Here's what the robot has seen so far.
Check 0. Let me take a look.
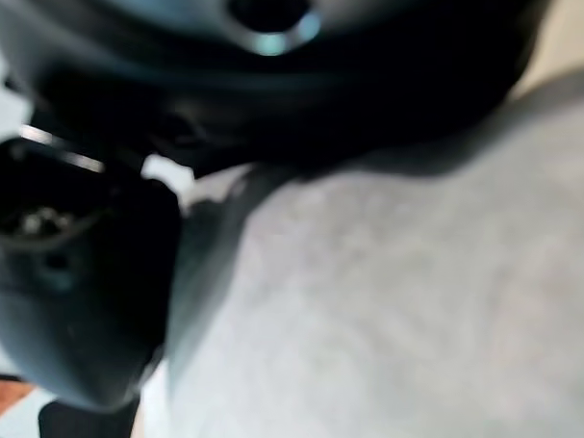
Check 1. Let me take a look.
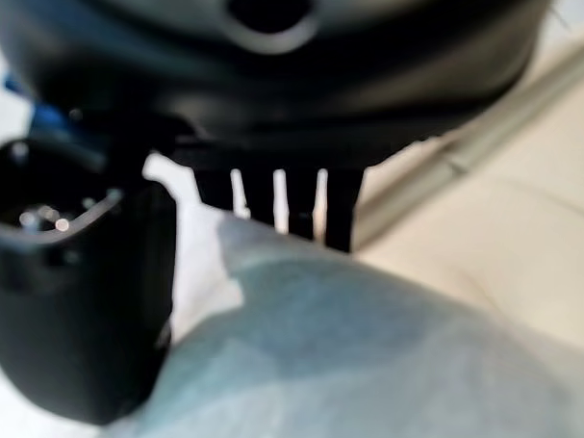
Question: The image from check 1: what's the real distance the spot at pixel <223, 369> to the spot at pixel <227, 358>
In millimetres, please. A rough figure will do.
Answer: 4

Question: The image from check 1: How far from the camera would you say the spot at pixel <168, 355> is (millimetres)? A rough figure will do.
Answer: 102

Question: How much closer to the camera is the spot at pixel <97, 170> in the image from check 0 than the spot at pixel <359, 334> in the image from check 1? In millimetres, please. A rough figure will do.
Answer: 28

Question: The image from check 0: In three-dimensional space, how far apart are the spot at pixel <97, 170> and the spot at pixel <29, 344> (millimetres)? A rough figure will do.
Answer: 44

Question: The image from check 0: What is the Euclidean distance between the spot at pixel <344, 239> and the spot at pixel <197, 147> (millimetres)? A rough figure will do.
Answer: 40

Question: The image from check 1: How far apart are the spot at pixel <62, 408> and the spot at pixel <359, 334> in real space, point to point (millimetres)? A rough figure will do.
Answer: 84

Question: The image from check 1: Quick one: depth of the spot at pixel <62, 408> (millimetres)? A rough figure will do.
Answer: 74

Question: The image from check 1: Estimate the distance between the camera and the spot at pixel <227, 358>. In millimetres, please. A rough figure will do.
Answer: 98

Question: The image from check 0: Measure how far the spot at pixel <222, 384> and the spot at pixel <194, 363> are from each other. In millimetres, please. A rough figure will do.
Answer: 10

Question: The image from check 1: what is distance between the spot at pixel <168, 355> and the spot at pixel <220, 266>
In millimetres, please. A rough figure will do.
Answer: 36

